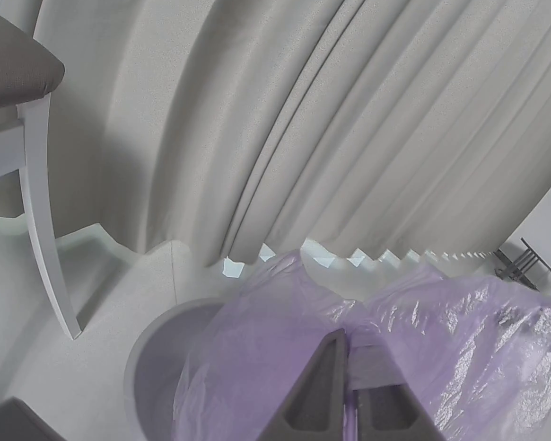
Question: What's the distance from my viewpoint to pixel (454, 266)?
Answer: 1.296 m

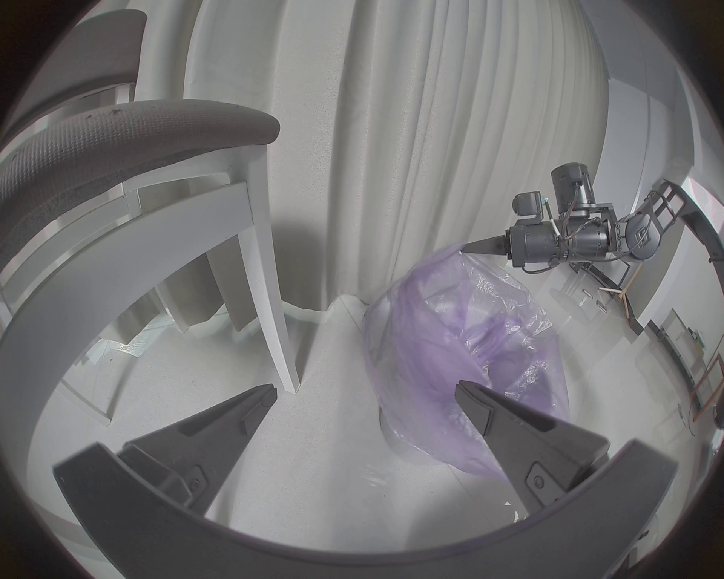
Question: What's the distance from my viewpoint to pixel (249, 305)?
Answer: 0.454 m

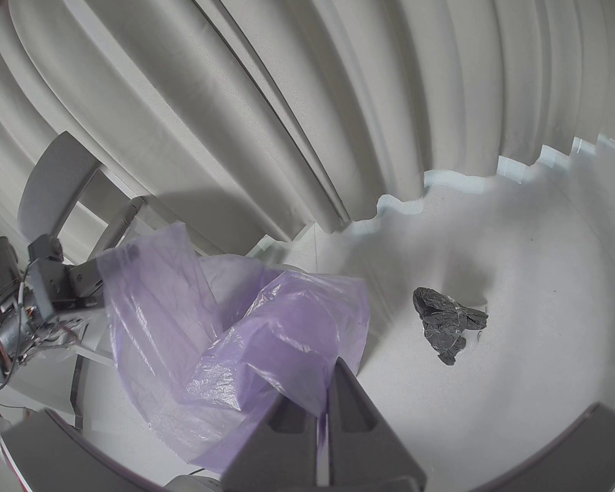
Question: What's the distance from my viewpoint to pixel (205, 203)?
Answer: 0.576 m

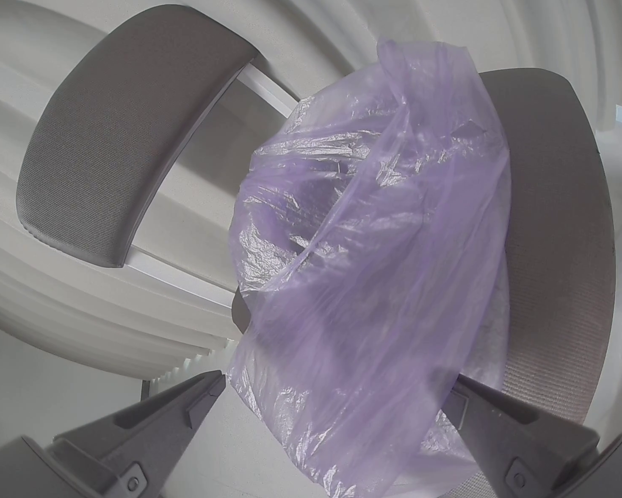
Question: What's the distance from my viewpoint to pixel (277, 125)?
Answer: 0.429 m

